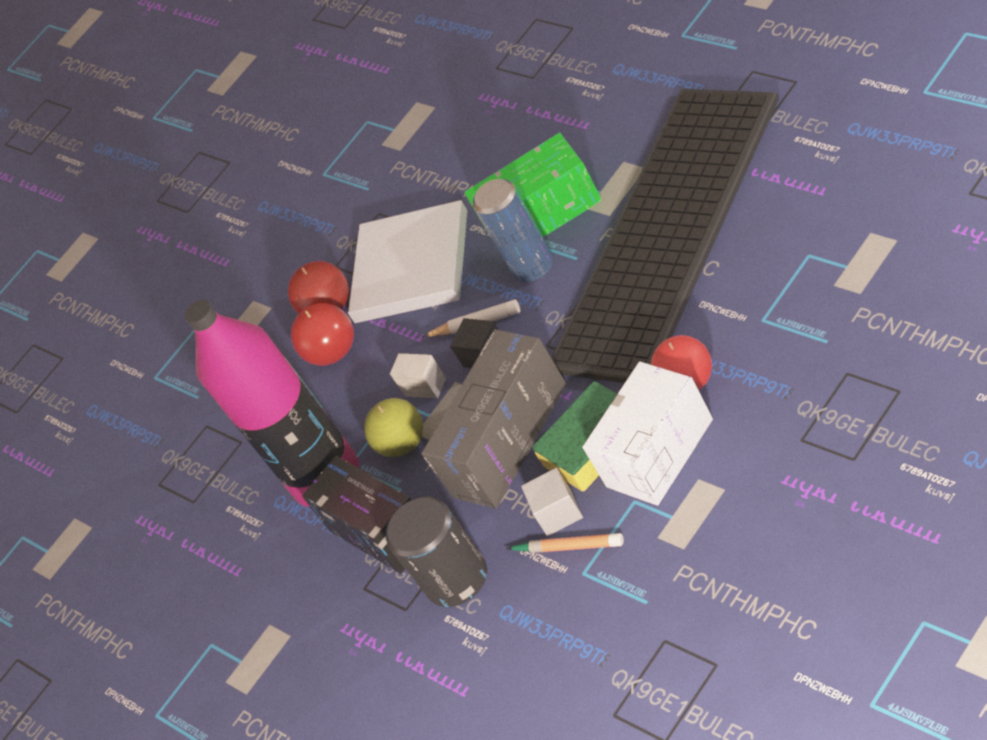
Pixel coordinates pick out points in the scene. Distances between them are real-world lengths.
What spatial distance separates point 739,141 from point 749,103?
0.205 ft

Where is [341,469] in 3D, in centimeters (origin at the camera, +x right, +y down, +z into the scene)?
(-16.8, 11.0, 226.3)

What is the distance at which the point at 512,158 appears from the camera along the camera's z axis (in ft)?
8.464

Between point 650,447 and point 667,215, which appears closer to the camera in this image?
point 650,447

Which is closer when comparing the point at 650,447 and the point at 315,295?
the point at 650,447

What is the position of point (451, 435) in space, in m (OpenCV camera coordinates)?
(-0.046, 0.071, 2.211)

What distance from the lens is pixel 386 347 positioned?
2460 millimetres

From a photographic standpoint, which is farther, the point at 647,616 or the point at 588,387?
the point at 588,387

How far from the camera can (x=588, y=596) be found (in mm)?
2123

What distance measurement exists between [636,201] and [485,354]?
0.301 metres

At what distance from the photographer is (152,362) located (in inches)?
102.55

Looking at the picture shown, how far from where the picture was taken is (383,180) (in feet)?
8.690

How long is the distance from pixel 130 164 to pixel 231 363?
79.9cm

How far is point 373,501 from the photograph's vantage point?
7.269 feet

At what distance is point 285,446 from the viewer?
7.407 ft

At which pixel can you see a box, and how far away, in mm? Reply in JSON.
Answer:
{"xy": [409, 261], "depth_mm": 2505}

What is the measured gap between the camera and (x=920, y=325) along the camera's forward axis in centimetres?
217.3

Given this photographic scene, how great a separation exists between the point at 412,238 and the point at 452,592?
0.547m
